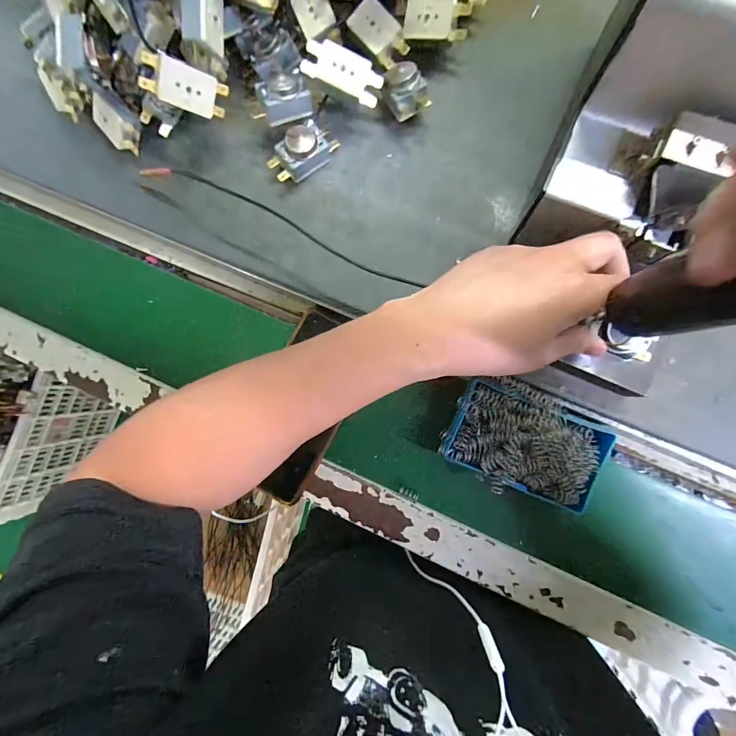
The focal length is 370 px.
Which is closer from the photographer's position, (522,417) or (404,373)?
(404,373)

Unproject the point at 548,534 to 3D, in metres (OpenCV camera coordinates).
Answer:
(0.204, 0.188, 0.422)

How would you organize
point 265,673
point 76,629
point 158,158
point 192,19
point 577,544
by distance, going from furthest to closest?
point 577,544 > point 158,158 > point 192,19 > point 265,673 > point 76,629

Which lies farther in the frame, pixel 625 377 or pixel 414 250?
pixel 414 250

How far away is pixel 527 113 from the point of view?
30.1 centimetres

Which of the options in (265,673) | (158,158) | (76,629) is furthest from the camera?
(158,158)

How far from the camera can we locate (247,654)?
0.218 m

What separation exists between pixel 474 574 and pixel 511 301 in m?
0.243

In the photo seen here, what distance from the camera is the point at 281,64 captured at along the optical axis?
31.5 cm

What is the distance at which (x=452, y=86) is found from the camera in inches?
12.37

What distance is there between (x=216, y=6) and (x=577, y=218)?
292 mm

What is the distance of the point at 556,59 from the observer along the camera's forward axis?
0.298 m

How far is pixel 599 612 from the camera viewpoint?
308 millimetres

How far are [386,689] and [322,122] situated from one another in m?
0.413

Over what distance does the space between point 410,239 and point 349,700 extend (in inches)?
12.13

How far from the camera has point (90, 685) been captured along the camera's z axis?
5.90 inches

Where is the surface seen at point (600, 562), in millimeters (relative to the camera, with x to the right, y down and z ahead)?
(240, 200, 385)

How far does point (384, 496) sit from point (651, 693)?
1.544 feet

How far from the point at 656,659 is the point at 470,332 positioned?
0.320m

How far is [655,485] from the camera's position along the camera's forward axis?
1.137 feet

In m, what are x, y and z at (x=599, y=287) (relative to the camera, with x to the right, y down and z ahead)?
(0.123, -0.043, 0.199)

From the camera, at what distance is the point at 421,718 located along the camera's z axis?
20.4 centimetres

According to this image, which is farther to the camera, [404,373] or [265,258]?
[265,258]
